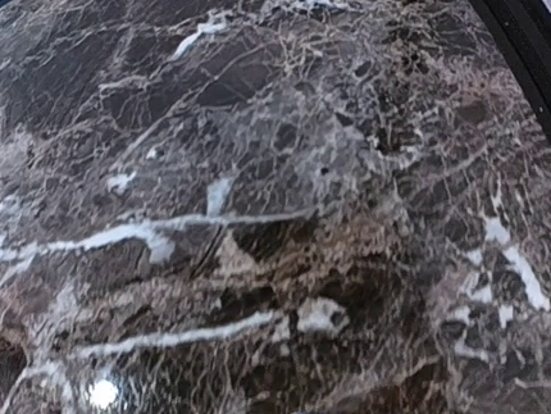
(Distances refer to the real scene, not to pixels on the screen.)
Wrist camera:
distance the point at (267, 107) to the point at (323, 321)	0.081 metres.
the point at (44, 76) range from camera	0.189 metres.
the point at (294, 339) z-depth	0.143 metres.
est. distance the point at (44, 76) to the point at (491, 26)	0.205 metres.
